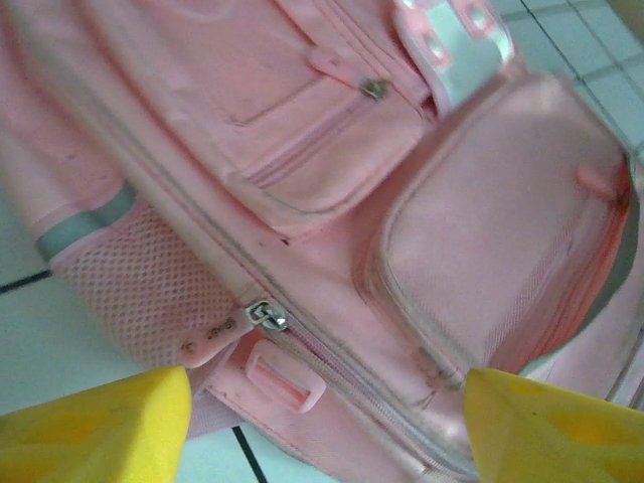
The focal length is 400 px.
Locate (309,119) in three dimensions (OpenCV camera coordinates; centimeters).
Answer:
(-0.5, -5.8, 18.5)

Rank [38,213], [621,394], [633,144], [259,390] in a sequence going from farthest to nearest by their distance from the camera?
[633,144] → [621,394] → [259,390] → [38,213]

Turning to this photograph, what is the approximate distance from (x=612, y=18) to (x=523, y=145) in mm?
492

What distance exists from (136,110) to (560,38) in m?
0.519

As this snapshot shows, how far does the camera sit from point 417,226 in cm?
18.5

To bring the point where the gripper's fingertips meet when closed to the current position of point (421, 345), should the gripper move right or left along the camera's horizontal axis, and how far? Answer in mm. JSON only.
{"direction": "right", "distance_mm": 42}

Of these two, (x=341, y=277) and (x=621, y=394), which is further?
(x=621, y=394)

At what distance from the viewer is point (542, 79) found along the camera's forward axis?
263 millimetres

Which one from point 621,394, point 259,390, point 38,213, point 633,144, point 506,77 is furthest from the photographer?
point 633,144

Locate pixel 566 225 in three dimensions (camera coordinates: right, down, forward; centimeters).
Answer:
(14.7, -1.1, 23.6)

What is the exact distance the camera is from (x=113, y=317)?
0.157 meters

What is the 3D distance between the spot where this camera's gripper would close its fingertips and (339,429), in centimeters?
9.6

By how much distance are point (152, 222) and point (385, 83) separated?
0.450 feet

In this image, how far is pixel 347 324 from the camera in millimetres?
173

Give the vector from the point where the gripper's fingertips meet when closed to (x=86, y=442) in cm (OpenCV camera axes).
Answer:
(-3.8, -0.4, -3.3)

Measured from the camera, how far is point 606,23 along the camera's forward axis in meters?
0.538

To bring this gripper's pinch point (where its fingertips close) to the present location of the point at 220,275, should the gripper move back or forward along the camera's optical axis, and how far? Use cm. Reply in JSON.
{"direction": "forward", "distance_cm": 6.5}

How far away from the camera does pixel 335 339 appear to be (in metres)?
0.168

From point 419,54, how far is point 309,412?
0.196m

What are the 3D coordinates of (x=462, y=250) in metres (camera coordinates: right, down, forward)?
(0.070, 0.003, 0.196)

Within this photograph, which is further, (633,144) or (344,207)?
(633,144)

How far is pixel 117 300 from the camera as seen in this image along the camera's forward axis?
0.157m

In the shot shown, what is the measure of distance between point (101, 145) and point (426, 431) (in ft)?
0.600

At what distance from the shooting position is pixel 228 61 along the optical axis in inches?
7.26

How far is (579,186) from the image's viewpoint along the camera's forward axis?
9.96 inches

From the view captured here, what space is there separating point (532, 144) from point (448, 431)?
0.578 ft

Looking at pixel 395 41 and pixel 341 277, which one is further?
pixel 395 41
